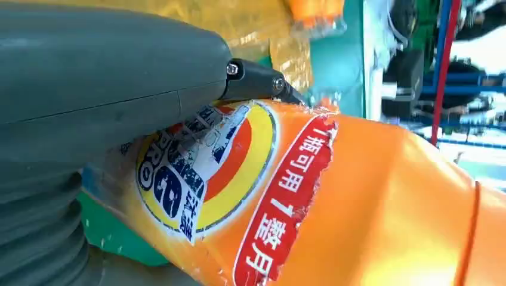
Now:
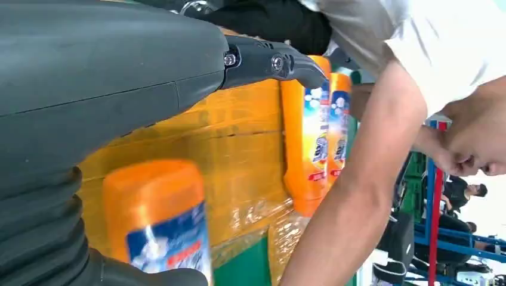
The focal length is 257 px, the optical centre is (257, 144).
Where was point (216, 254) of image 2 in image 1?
hidden
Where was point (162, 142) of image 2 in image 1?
out of view
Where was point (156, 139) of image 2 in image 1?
out of view
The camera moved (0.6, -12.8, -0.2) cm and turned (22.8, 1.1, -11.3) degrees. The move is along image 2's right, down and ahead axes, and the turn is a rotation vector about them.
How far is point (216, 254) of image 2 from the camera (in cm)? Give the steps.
Match in image 1: hidden, so can't triangulate
Estimated depth ≈ 35.6 cm
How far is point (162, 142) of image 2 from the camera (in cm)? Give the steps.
Match in image 1: out of view, so can't triangulate
Estimated depth ≈ 28.1 cm
